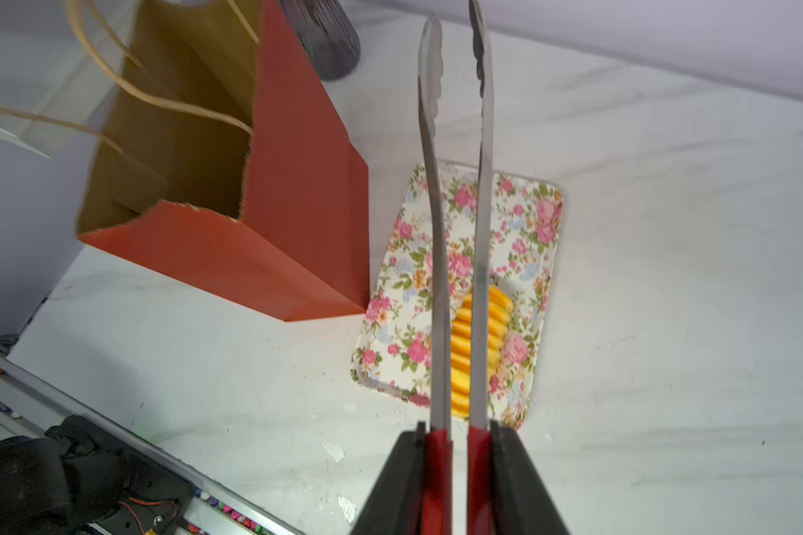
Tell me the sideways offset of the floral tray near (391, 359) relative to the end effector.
left: 0.080 m
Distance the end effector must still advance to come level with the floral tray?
0.275 m
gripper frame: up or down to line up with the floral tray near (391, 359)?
down
